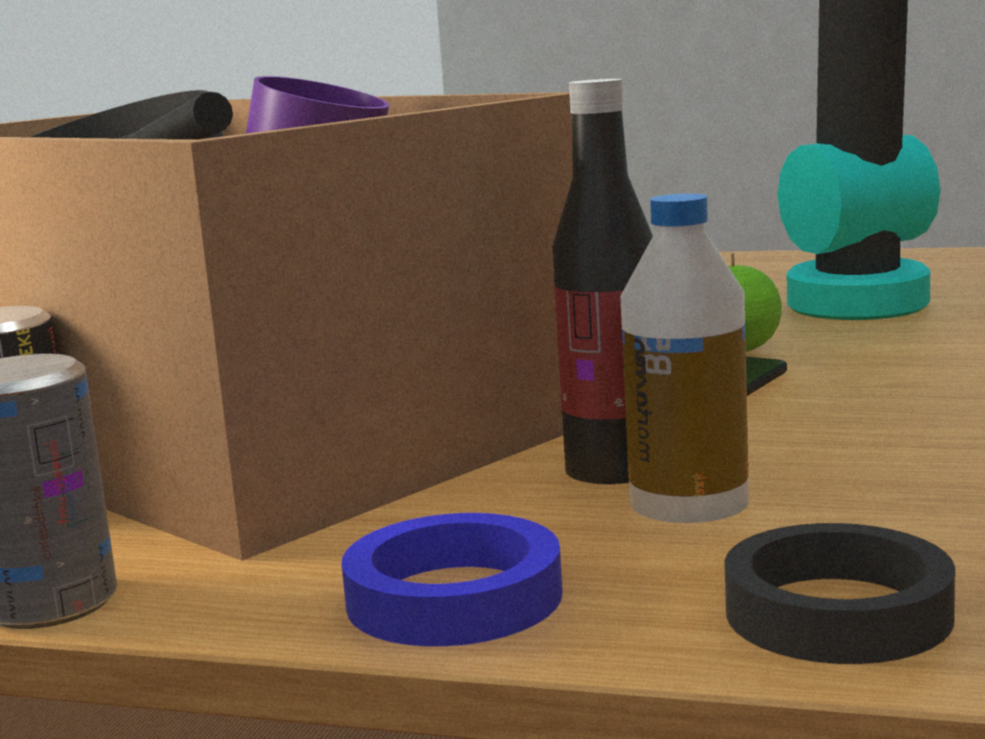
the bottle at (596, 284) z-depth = 77 cm.
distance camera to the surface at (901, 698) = 53 cm.
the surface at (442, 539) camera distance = 69 cm.
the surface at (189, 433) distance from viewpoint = 73 cm.
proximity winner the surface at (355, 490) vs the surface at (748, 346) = The surface at (355, 490).
